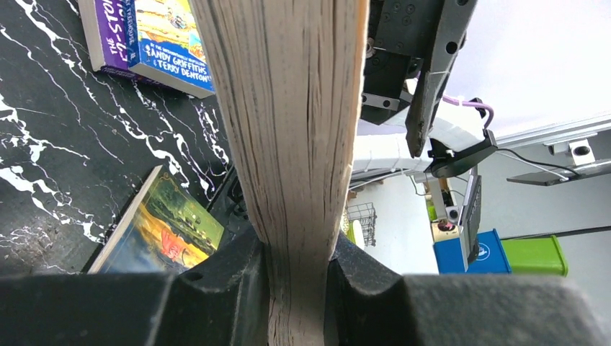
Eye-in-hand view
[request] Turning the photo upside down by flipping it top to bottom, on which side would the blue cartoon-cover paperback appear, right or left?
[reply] left
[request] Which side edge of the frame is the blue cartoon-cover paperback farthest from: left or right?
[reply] right
